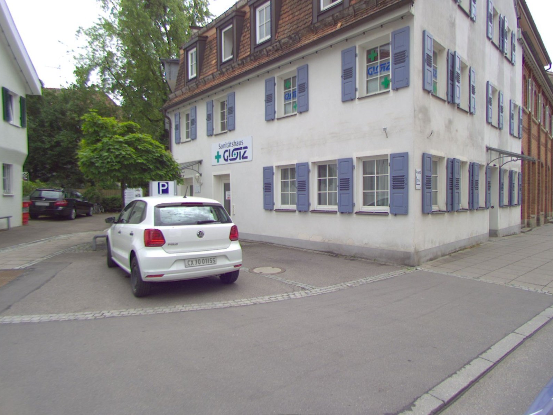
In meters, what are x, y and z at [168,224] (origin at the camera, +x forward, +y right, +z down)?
(5.04, -1.55, 0.24)

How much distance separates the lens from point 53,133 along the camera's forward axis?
82.9 feet

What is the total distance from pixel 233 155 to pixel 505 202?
10.4 meters

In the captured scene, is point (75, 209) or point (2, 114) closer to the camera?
point (2, 114)

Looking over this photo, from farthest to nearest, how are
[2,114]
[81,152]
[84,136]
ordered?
[2,114], [84,136], [81,152]

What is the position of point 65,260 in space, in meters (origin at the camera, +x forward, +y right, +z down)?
(7.64, -4.56, 1.11)

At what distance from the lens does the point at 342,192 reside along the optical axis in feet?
28.5

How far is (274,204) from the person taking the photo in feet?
35.3

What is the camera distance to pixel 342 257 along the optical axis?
8.38 meters

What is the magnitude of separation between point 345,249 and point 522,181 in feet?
33.1

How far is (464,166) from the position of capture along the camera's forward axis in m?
9.77

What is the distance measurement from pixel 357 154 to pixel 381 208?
1.43 metres

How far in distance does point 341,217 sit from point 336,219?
163 millimetres

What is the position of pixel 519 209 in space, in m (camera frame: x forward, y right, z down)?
(13.83, 10.11, 0.06)

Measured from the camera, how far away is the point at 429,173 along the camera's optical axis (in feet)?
25.3

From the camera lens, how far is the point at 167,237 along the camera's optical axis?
16.5ft

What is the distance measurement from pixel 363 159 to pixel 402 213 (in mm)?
1735

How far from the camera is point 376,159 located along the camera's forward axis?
8.23 meters

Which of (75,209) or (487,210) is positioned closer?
(487,210)

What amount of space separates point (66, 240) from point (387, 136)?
978 cm

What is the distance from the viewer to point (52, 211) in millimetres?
16521

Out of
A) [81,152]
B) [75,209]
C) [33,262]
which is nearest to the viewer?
[33,262]

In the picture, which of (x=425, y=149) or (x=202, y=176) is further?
(x=202, y=176)
